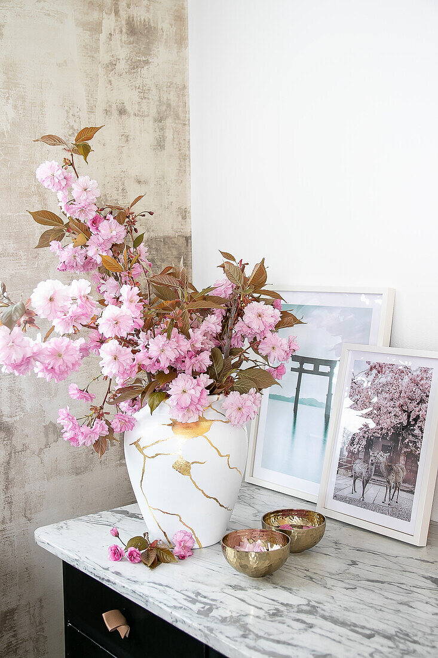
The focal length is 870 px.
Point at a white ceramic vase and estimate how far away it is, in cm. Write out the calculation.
Pixel: (186, 472)
Edge pixels: (168, 405), (195, 547)
Size in the image = √((195 − 168)² + (547 − 405)²) = 145 px
Physical size ≈ 23.8 cm
Depth = focal length × physical size / size in the image = 870 × 23.8 / 145 = 142.8 cm
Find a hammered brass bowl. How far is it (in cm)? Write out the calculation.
Pixel: (253, 557)
Edge pixels: (222, 551), (288, 552)
Size in the image = √((288 − 222)² + (552 − 551)²) = 66 px
Physical size ≈ 10.1 cm
Depth = focal length × physical size / size in the image = 870 × 10.1 / 66 = 133.1 cm
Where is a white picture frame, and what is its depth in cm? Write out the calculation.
Pixel: (260, 420)
Edge pixels: (266, 487), (355, 288)
Size in the image = √((355 − 266)² + (487 − 288)²) = 218 px
Physical size ≈ 42.0 cm
Depth = focal length × physical size / size in the image = 870 × 42.0 / 218 = 167.6 cm
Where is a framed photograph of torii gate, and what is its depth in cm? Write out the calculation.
Pixel: (312, 383)
Edge pixels: (269, 488), (350, 289)
Size in the image = √((350 − 269)² + (488 − 289)²) = 215 px
Physical size ≈ 41.6 cm
Depth = focal length × physical size / size in the image = 870 × 41.6 / 215 = 168.3 cm
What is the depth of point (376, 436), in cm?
153.8
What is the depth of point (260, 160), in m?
1.807
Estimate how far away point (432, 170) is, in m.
1.495
